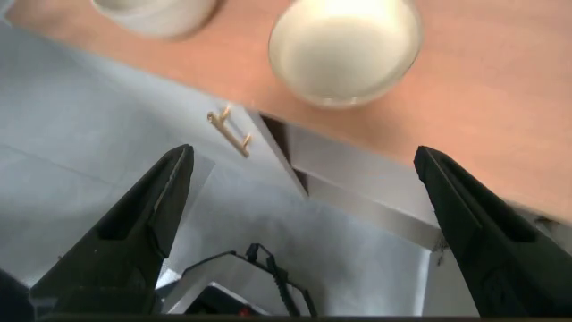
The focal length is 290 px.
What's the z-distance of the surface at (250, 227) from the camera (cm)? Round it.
~107 cm

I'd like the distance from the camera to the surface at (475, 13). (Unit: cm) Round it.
~29 cm

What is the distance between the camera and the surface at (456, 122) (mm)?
~262 mm

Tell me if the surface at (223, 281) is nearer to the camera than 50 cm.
No

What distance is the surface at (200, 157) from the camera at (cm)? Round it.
~110 cm

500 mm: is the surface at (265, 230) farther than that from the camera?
Yes

